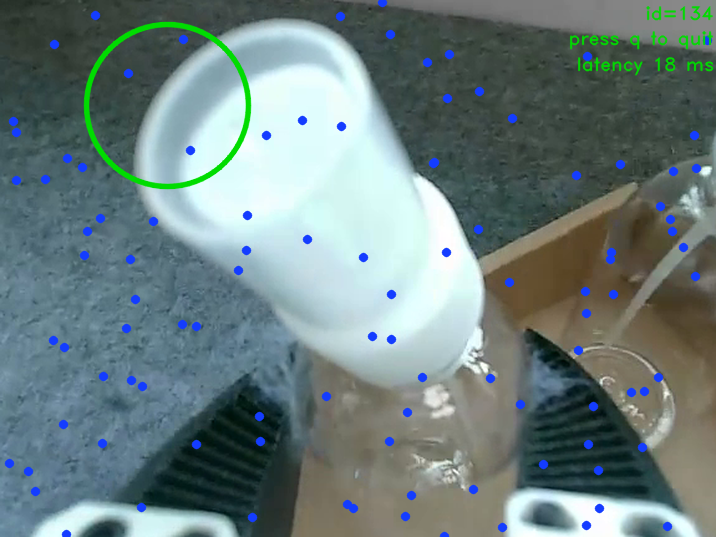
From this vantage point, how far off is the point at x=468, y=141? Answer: The point at x=468, y=141 has a depth from the camera of 251 millimeters.
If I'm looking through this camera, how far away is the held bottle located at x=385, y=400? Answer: The estimated depth of the held bottle located at x=385, y=400 from the camera is 105 millimeters.
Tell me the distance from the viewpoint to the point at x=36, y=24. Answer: The camera depth at the point at x=36, y=24 is 346 millimeters.
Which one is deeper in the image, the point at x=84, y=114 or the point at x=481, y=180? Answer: Of the two, the point at x=481, y=180 and the point at x=84, y=114, the farther is the point at x=84, y=114.
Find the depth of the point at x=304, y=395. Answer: The picture puts the point at x=304, y=395 at a depth of 110 millimeters.
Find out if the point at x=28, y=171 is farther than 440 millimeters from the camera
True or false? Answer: false
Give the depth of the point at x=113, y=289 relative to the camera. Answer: The camera depth at the point at x=113, y=289 is 223 millimeters.
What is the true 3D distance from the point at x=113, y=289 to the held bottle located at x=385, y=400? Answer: Measured point to point, the point at x=113, y=289 and the held bottle located at x=385, y=400 are 157 millimeters apart.
